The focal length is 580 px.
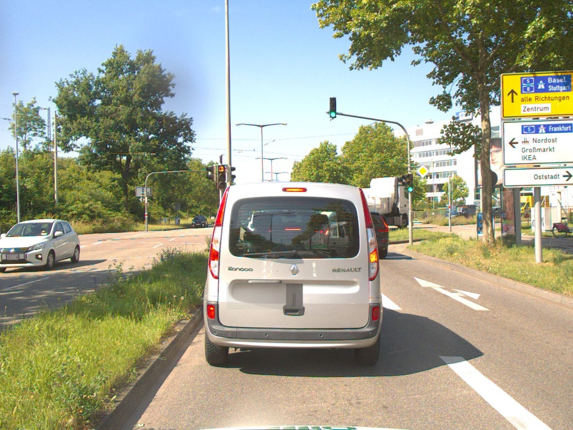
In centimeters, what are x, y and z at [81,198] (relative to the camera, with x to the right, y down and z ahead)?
(-1808, -141, 5087)

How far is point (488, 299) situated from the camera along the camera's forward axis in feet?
34.9

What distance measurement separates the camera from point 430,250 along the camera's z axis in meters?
20.4

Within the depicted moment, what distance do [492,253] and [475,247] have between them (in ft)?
5.25

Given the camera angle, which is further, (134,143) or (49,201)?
(134,143)

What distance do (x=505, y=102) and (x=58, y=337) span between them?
43.7ft

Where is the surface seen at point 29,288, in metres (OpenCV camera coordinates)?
(-5.70, 1.56, 12.76)

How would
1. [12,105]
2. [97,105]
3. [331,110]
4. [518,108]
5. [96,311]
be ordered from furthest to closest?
1. [97,105]
2. [12,105]
3. [331,110]
4. [518,108]
5. [96,311]

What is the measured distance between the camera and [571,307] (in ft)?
32.1

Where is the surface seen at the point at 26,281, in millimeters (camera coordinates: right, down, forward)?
(-6526, 1592, 14463)

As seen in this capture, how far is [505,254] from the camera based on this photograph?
17.6m

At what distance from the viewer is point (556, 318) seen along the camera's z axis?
8.69 metres

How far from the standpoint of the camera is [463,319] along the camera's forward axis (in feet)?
27.6

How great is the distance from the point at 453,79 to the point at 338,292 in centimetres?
1635

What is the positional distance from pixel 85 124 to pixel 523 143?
59.9m

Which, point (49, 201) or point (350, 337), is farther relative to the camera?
point (49, 201)

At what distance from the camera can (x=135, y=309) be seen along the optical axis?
7174 millimetres

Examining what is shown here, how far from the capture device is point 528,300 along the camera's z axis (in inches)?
410

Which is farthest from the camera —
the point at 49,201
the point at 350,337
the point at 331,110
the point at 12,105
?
the point at 12,105

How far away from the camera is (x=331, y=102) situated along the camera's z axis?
23.8 meters

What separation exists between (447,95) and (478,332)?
13.5 m

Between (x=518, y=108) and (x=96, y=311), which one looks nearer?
(x=96, y=311)

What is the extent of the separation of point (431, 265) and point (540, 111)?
5.07 metres
